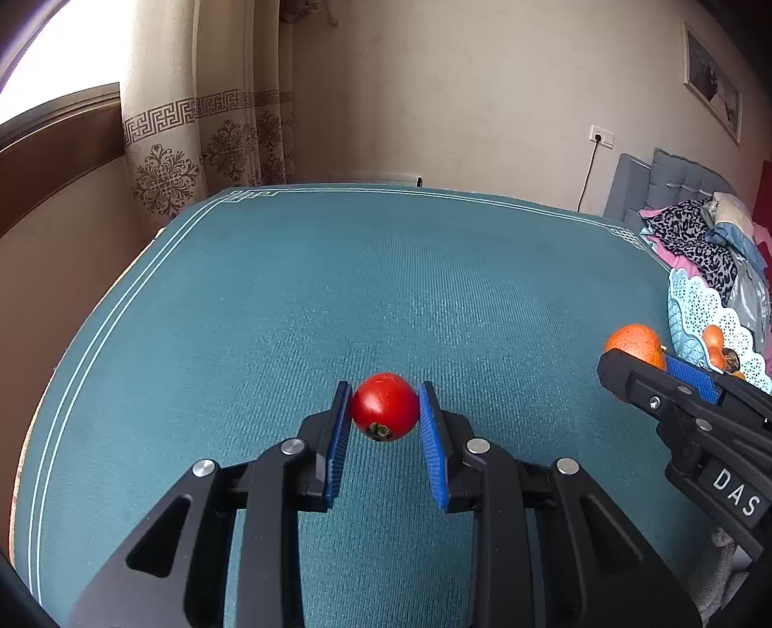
For the orange at (633, 341) to be centred across the width of the image, it must move to the left.
Moving the small red tomato at (384, 406) over to the orange at (633, 341) requires a horizontal shift in the frame to the right.
